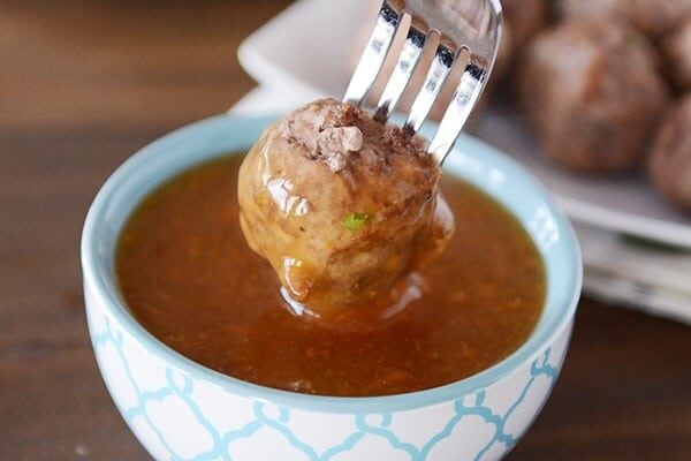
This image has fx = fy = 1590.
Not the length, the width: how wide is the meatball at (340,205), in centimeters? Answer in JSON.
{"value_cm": 3.8}
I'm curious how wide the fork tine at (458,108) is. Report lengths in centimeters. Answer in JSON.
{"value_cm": 0.4}
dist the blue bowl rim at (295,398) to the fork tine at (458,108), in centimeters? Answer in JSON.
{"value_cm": 6.5}
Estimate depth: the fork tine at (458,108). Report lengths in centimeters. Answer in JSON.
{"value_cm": 30.0}
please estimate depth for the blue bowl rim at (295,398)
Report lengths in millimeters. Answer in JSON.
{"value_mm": 275}
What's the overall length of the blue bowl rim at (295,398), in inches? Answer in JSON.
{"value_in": 3.4}
